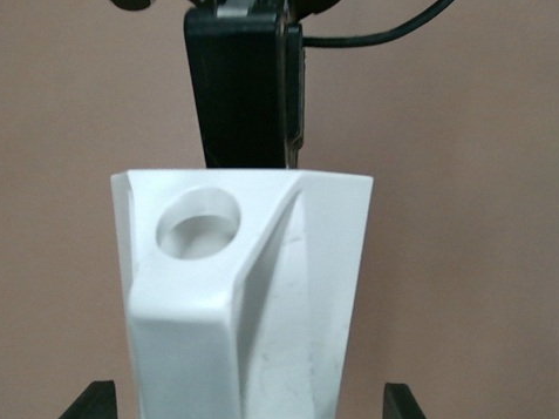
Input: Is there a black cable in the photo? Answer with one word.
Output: Yes
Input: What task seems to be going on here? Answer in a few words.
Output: Possibly reaching for a white object
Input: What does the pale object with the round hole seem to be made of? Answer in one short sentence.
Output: It seems to be made of smooth white plastic.
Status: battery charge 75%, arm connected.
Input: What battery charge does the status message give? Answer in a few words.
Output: 75%
Input: Find how much the spot at pixel (239, 340) is above or below the end effector axis, per the wrist camera.
Output: up by 4.1cm
